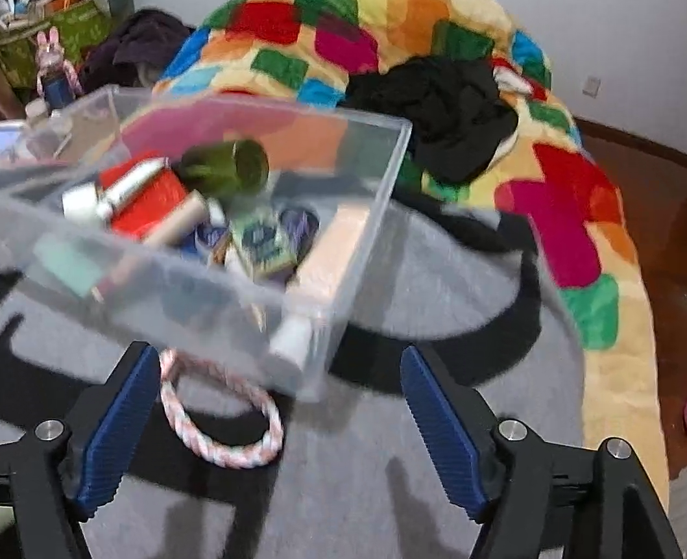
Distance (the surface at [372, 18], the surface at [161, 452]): 855 mm
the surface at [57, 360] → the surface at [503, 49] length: 949 mm
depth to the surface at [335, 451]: 168 mm
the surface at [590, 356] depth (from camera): 376 mm
